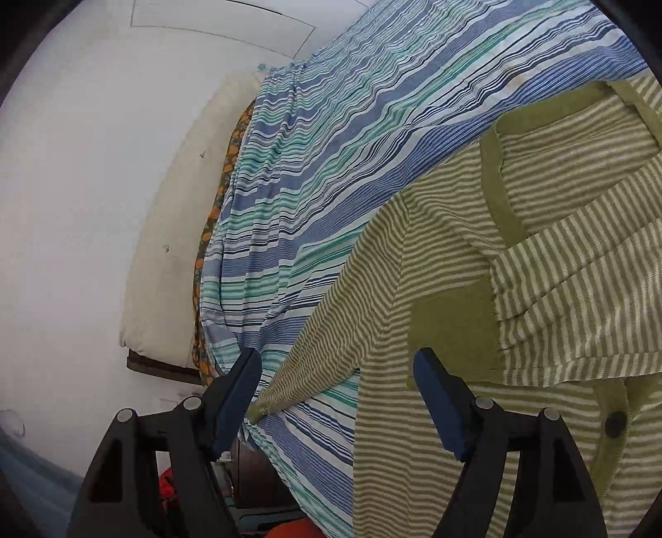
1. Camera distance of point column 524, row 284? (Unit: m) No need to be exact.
0.13 m.
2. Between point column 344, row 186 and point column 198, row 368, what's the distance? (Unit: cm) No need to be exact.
86 cm.
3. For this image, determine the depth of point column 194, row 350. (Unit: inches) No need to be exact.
33 in.
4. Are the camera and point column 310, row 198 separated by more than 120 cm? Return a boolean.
False
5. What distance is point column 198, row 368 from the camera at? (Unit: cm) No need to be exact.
87 cm.
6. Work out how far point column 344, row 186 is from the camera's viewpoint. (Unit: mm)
399 mm.
